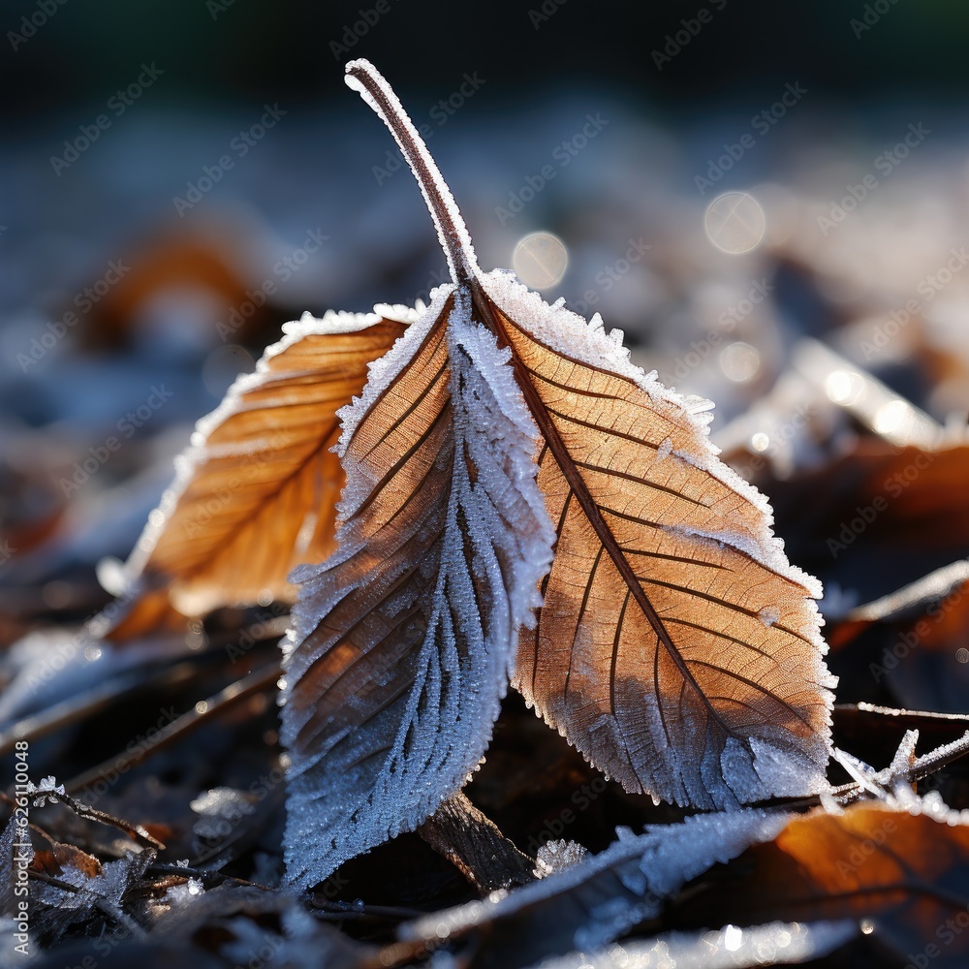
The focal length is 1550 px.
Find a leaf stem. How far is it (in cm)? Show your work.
Location: (420, 169)
Endpoints: (361, 58), (474, 277)
Size in the image = sqrt((474 - 361)^2 + (277 - 58)^2) = 246 px
Real size: about 2.5 cm
Distance from the camera = focal length * real size / size in the image = 1550 * 2.5 / 246 = 15.8 cm
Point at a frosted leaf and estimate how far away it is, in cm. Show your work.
Location: (413, 592)
Endpoints: (321, 878), (466, 296)
Size in the image = sqrt((466 - 321)^2 + (878 - 296)^2) = 600 px
Real size: about 6.0 cm
Distance from the camera = focal length * real size / size in the image = 1550 * 6.0 / 600 = 15.5 cm
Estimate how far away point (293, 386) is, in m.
0.174
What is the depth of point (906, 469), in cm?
21.6
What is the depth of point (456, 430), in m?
0.155
